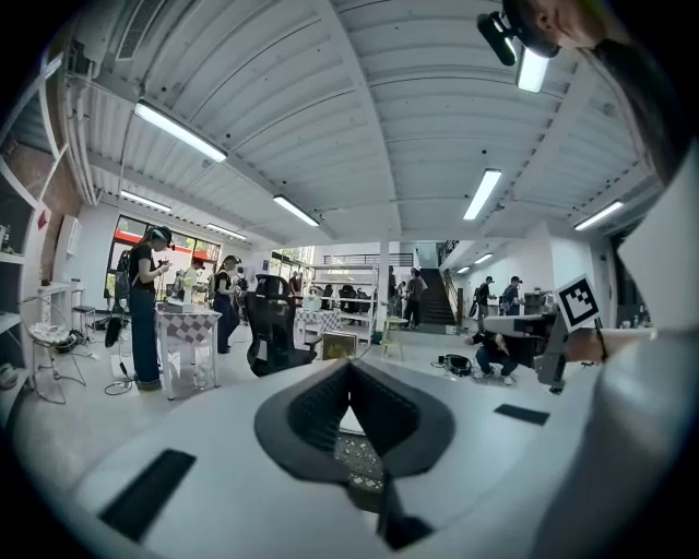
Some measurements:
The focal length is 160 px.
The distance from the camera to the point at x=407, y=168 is 2020 mm.
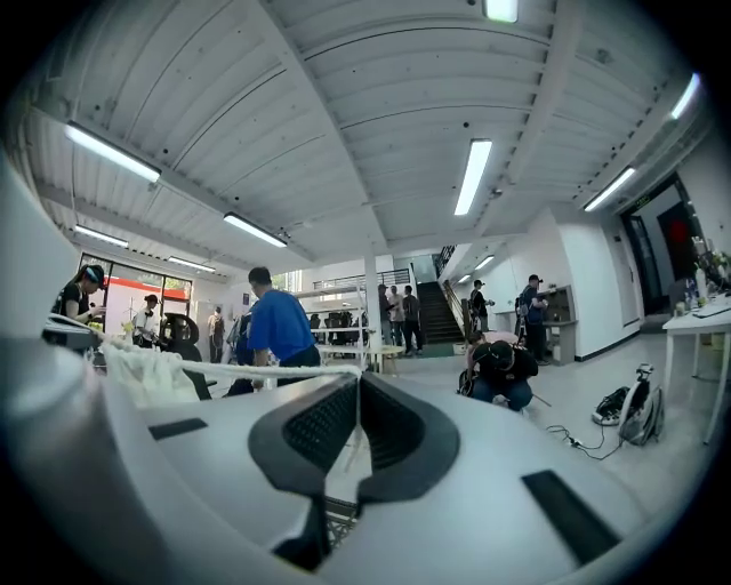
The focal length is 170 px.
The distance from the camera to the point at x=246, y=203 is 2149 mm.
